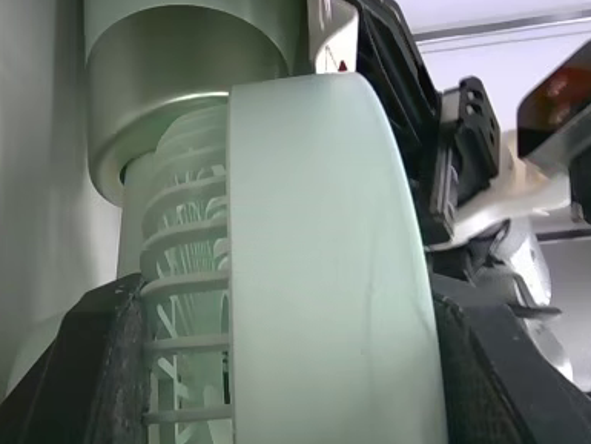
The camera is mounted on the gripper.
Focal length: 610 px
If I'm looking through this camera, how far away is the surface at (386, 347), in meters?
That's 0.070 meters.
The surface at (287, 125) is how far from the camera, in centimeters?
That's 8.7 centimeters.
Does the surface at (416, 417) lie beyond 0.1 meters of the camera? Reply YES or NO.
NO.
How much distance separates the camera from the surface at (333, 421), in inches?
Depth: 2.6 inches.
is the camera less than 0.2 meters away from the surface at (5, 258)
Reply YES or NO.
YES.
